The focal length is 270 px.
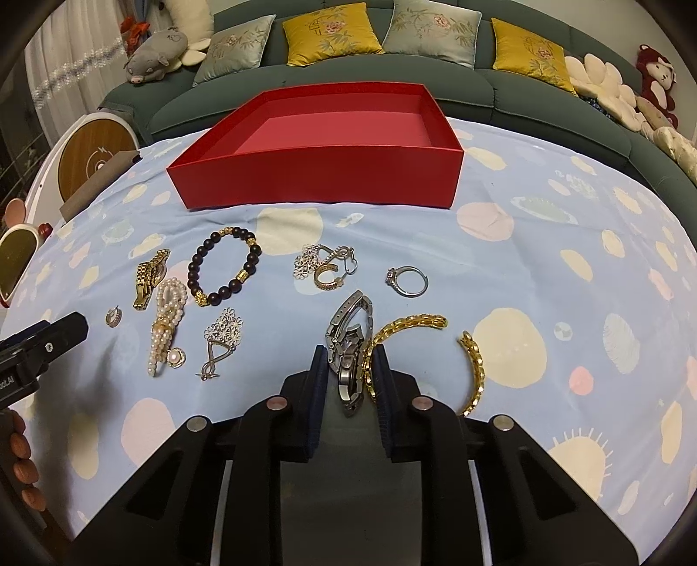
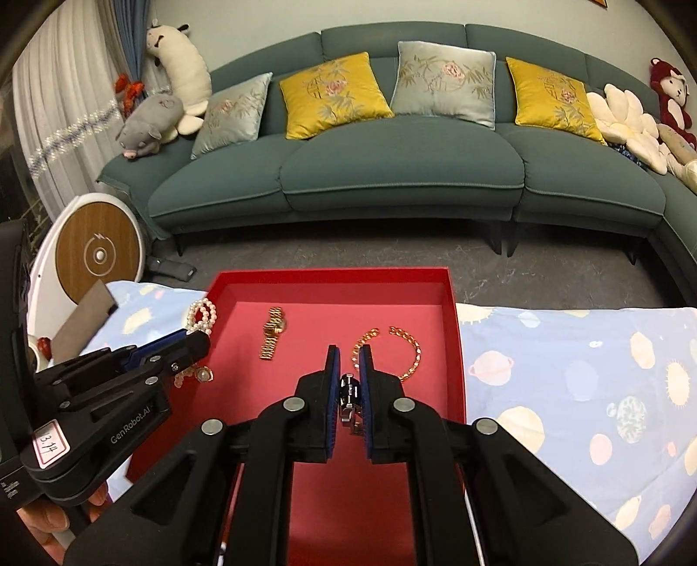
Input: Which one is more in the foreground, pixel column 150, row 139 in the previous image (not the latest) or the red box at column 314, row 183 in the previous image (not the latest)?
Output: red box at column 314, row 183 in the previous image (not the latest)
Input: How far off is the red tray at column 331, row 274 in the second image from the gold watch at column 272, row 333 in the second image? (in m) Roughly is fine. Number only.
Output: 0.08
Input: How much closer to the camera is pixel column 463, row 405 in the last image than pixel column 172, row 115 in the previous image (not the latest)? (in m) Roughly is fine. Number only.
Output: 0.65
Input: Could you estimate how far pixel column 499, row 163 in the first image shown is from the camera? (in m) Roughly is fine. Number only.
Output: 0.23
